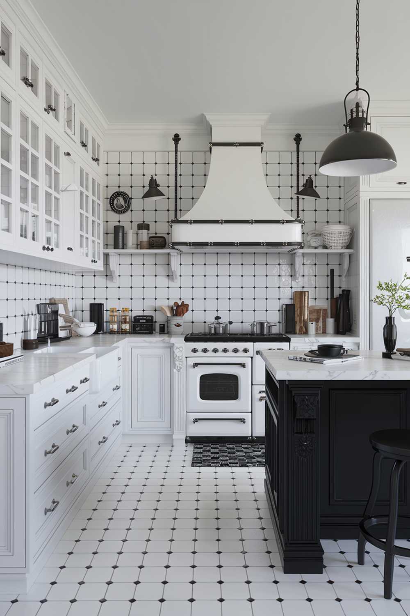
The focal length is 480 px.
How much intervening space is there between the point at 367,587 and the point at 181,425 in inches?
86.8

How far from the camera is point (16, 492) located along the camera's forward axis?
1.96 meters

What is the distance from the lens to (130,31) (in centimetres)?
291

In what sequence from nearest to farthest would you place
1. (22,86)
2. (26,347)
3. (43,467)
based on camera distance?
(43,467) → (22,86) → (26,347)

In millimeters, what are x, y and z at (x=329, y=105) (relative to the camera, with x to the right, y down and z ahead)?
(1039, -1696, 4020)

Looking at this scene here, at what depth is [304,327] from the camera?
4500 millimetres

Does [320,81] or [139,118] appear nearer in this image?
[320,81]

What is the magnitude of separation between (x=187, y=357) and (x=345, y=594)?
232cm

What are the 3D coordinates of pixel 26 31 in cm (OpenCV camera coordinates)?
(-98, -151, 262)

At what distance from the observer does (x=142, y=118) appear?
4.36 metres

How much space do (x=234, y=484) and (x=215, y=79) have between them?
2.87 metres

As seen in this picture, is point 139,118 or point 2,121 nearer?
point 2,121

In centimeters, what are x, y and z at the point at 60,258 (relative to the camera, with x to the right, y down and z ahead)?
(-96, -33, 318)

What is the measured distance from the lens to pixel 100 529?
8.29 feet

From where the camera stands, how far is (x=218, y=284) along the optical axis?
4.62 metres

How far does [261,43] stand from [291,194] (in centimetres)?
174

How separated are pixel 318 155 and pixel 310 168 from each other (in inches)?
5.8

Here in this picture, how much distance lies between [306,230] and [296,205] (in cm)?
25

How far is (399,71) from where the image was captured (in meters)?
3.45

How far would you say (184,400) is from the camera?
4.03 m

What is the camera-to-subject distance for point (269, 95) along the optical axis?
3834 millimetres

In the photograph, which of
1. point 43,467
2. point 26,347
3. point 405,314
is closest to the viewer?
point 43,467

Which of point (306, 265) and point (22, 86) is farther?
point (306, 265)
